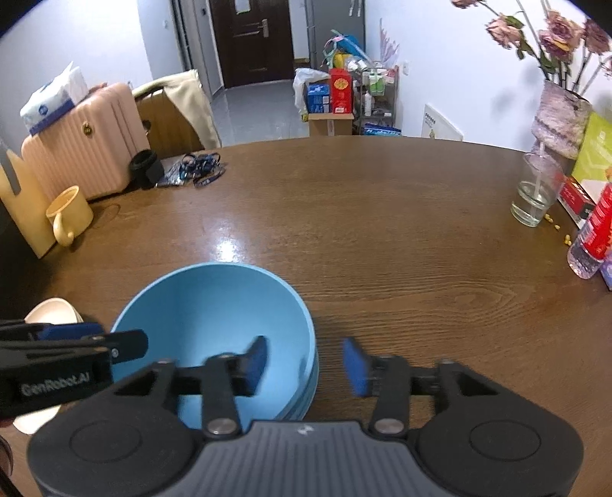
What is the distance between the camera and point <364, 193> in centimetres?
45.4
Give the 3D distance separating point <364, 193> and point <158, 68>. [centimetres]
294.5
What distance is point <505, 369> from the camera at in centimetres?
24.9
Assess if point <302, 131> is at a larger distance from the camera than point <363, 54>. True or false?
true
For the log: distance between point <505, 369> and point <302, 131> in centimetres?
269.2
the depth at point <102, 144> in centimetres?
42.6
